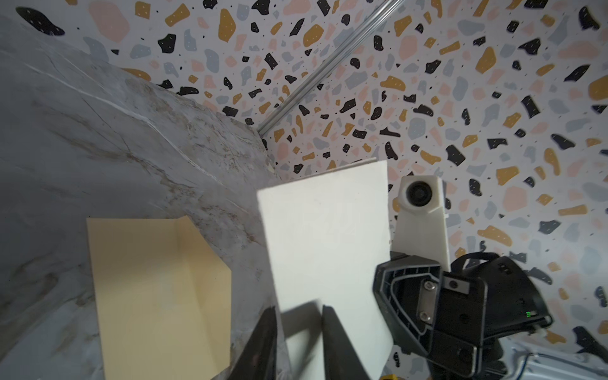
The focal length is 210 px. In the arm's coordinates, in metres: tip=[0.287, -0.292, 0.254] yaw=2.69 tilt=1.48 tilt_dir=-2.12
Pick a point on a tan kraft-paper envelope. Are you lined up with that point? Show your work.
Tan kraft-paper envelope: pixel (161, 277)
Going straight down, the gripper lands at: (297, 323)
Offset right in the picture: about -0.007 m
Offset up in the picture: about 0.136 m
Picture right, in the arm's axes = (cos(yaw), sin(yaw)) = (cos(2.69), sin(2.69)) = (-0.900, 0.436)
Picture up, in the arm's axes = (-sin(yaw), cos(yaw)) = (-0.436, -0.900)
Move = offset right * picture right + offset up * picture up = -0.007 * (-0.900, 0.436) + 0.136 * (-0.436, -0.900) = (-0.053, -0.125) m
New position = tip + move = (0.287, -0.292) + (-0.053, -0.125) = (0.234, -0.417) m
Length of the move = sqrt((-0.053)^2 + (-0.125)^2) = 0.136 m
Lined up (within 0.02 m)? 0.136 >= 0.02, so no
